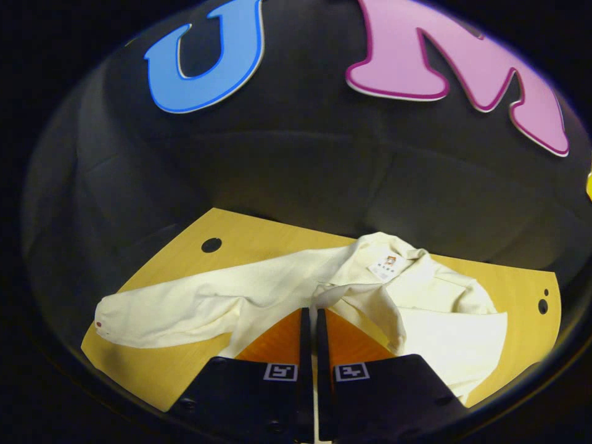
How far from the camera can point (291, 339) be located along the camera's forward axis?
9.2cm

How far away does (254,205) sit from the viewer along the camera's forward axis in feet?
1.498

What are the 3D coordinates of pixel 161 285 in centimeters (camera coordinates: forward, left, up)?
(33.6, 29.6, -15.3)

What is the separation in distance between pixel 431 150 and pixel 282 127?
22.0 cm

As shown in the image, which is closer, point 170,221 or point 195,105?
point 195,105

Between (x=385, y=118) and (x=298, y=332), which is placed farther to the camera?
(x=385, y=118)

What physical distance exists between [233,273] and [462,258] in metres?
0.498

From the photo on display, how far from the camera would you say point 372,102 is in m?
0.191

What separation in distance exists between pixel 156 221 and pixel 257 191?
12.61 inches

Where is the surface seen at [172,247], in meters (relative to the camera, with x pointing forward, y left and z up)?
(0.462, 0.341, -0.076)

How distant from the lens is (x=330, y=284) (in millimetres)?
309

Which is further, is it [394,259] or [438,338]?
[394,259]

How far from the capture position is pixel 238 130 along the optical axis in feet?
0.935

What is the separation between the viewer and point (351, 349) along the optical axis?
0.078m

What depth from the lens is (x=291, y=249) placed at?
1.351ft

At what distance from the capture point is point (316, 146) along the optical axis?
10.91 inches

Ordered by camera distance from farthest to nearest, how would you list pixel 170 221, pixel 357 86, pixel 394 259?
pixel 170 221
pixel 394 259
pixel 357 86

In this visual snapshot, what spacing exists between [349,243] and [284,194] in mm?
178

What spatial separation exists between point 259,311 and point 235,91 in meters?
0.375

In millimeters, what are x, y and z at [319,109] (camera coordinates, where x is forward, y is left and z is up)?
(227, -28, 174)

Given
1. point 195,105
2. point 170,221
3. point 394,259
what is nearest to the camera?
point 195,105

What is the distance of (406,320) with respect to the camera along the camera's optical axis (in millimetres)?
217

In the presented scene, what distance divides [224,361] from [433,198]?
13.41 inches
